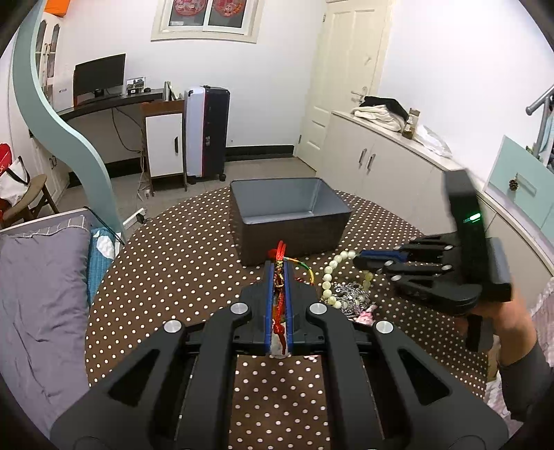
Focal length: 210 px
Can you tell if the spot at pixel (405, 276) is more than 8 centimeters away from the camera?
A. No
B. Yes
B
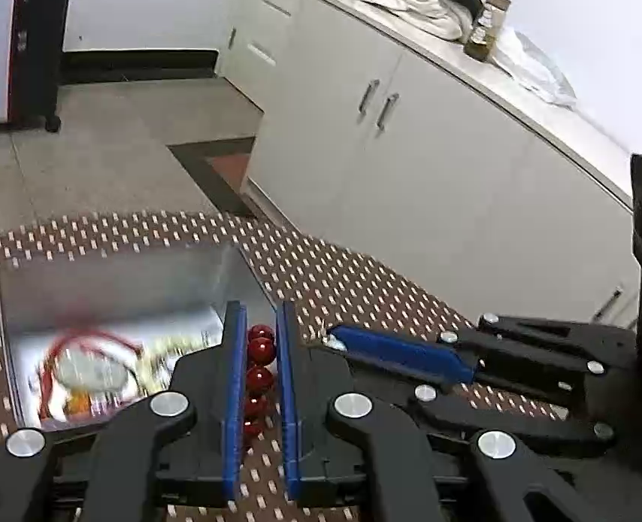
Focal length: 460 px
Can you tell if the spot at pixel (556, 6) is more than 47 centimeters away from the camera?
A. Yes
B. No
A
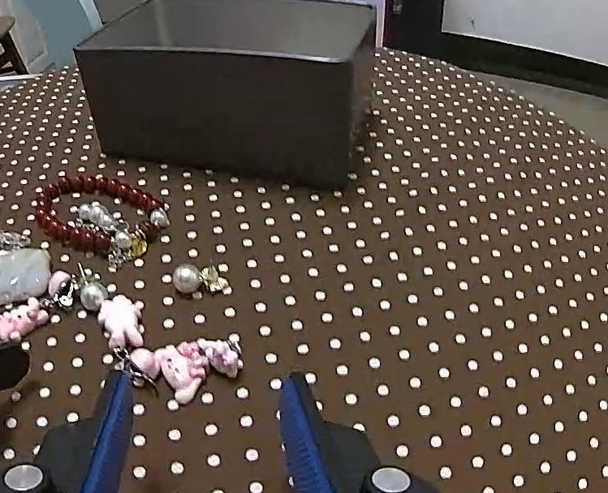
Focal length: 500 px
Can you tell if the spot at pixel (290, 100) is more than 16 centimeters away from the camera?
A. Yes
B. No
A
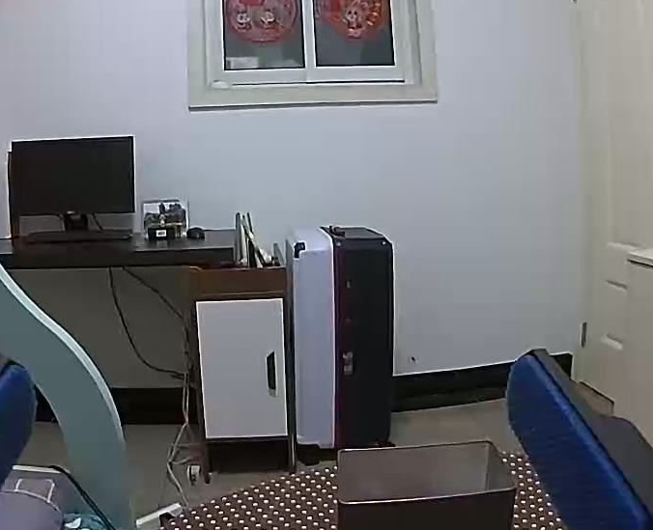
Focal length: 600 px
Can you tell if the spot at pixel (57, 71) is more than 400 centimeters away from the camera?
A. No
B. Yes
A
